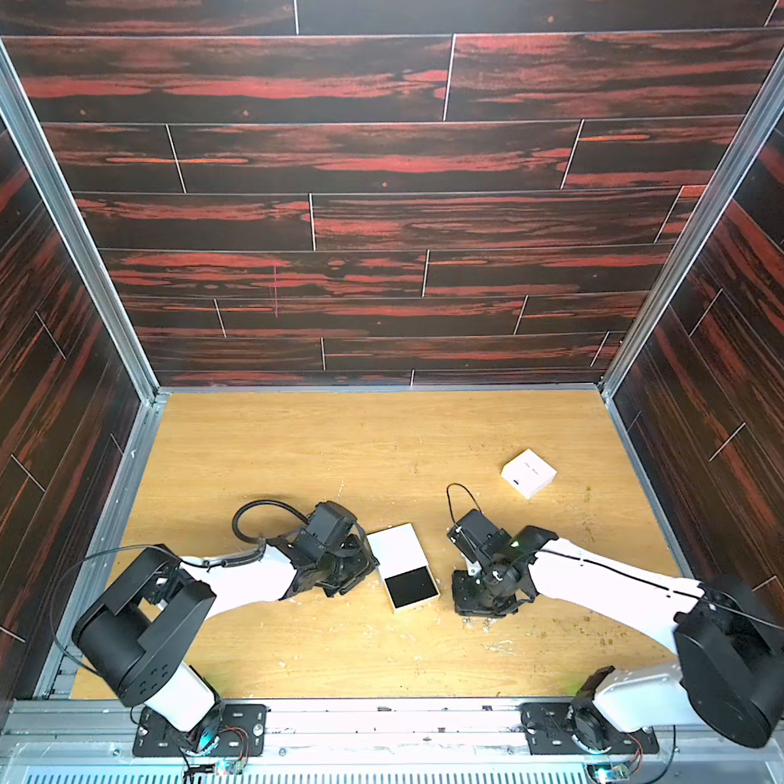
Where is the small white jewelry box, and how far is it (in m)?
(528, 474), 1.030 m
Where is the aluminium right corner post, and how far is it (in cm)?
(687, 249), 93.1 cm
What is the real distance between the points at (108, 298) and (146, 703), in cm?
83.7
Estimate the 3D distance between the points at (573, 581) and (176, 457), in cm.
88.4
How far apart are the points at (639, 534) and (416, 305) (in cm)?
65.9
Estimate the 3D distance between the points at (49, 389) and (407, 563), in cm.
72.8
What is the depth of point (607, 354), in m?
1.176
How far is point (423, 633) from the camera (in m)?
0.851
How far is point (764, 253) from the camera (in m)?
0.782
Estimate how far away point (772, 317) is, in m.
0.763
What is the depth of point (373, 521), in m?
1.002
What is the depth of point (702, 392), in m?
0.932
